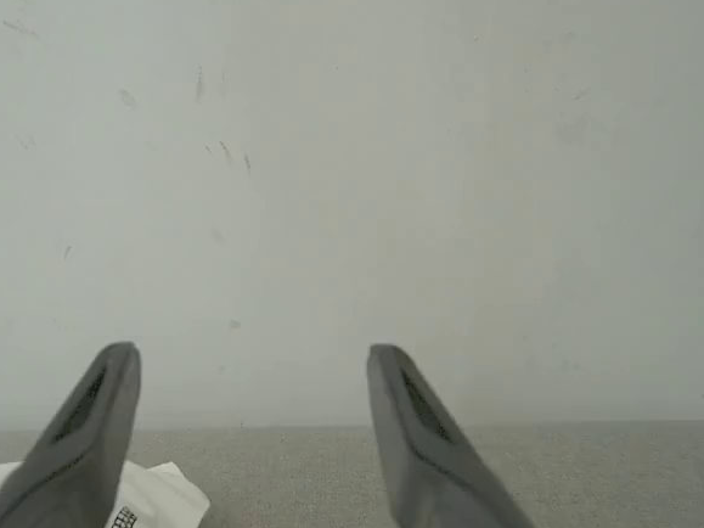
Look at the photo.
What's the camera's distance to the point at 518,23 (mm)? Say it as you would aloud. Four hundred sixty-seven millimetres.
How far off is the point at 377,139 from the point at 518,23 (mm)? Say it as you would aloud. One hundred twenty-eight millimetres.
camera to the point at 576,411 distance pls
Answer in mm. Say it as you would aloud. Five hundred seventy-one millimetres.
Estimate the true distance between the point at 384,254 and the point at 702,113. Answer in mm. Say it as you would aloud. Two hundred fifty-five millimetres.
How distant is the point at 182,222 from the point at 595,270 (mm)? Say it as you would aloud. Three hundred forty-six millimetres.
Looking at this photo, what's the depth of the point at 384,254 (mm)? Say it as you would aloud. Five hundred twenty-one millimetres.
Let me know the depth of the point at 182,222. Answer in mm. Say it as you would aloud. Five hundred nine millimetres.
